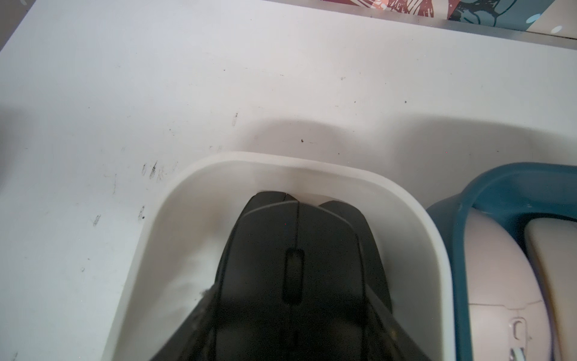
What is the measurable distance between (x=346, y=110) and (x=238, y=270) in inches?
6.94

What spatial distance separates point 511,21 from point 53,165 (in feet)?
1.71

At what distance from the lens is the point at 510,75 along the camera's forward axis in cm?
20.6

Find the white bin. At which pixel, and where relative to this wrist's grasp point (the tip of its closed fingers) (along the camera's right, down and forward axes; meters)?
[175, 193], offset (-0.066, -0.041, 0.024)

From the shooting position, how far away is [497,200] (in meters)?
0.14

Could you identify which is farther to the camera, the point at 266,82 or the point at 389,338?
the point at 266,82

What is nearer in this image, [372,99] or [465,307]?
[465,307]

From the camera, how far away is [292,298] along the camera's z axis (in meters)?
0.07

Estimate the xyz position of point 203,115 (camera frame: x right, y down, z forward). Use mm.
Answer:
(-85, -58, 206)

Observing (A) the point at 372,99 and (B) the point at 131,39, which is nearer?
(A) the point at 372,99

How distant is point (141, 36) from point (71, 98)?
99 mm

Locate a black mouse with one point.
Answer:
(294,250)

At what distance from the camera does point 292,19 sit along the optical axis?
0.774 feet

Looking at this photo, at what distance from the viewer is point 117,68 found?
0.23 m

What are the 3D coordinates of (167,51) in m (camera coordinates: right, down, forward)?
(-0.136, -0.133, 0.229)

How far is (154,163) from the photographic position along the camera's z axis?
0.19 metres

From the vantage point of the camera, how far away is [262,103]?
0.681ft

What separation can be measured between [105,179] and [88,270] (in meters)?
0.07

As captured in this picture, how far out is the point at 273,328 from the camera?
67 mm
